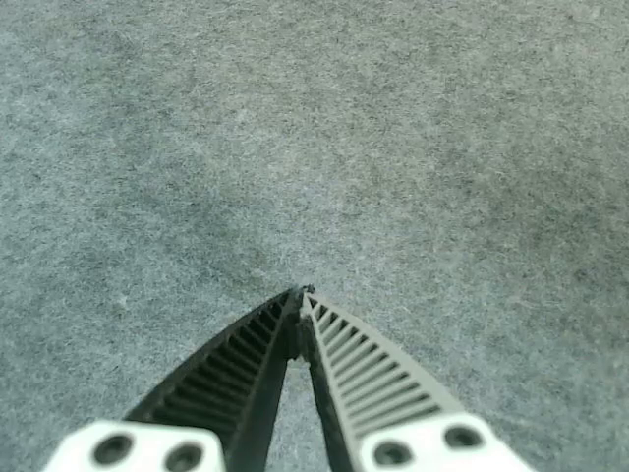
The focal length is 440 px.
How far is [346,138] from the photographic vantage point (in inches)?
9.17

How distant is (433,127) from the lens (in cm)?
24.0

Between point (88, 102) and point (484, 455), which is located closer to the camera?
point (484, 455)

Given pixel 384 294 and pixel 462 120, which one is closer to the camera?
pixel 384 294

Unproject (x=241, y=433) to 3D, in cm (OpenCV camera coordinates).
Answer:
(-1.3, 3.6, 8.2)

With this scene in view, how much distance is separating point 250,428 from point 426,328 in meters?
0.126

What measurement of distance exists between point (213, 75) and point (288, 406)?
17.4 centimetres

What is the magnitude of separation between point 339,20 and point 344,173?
104 mm

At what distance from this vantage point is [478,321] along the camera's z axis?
0.200 meters

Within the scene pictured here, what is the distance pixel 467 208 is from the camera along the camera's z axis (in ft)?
0.727

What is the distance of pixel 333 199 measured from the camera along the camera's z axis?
218mm

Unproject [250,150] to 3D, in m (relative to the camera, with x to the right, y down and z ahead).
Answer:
(-0.032, -0.043, 0.226)

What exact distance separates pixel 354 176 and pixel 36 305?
0.507 feet

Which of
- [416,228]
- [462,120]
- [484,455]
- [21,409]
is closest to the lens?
[484,455]

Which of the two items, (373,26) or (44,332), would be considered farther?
(373,26)

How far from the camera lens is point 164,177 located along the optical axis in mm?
217

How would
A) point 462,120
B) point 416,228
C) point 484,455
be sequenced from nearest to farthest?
point 484,455
point 416,228
point 462,120

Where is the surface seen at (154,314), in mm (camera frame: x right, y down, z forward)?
(-68, 34, 191)

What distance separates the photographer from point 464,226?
21.8cm

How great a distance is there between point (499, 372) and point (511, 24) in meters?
0.209

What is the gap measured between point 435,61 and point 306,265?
0.146 meters

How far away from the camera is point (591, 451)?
0.598ft

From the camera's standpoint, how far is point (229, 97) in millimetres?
238
